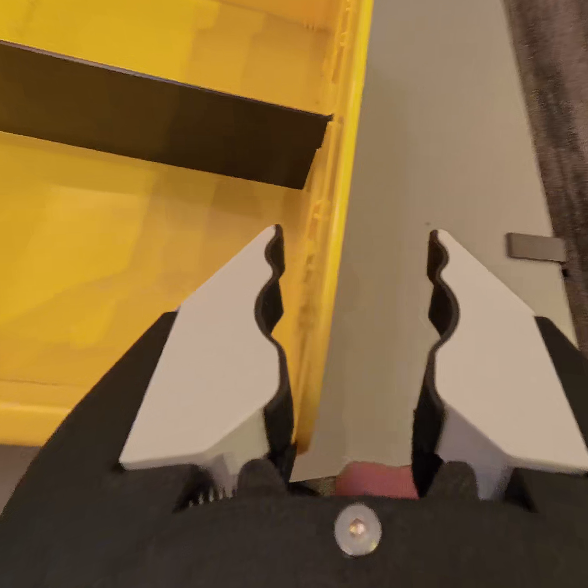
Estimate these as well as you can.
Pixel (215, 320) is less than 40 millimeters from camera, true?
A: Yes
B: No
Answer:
B
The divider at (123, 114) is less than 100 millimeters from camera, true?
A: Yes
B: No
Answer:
B
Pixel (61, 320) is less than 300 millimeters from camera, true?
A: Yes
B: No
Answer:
A
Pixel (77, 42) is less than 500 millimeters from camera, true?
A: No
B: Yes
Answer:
B
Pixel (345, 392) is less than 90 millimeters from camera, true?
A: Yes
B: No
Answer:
B
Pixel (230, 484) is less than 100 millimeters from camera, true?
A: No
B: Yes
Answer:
B
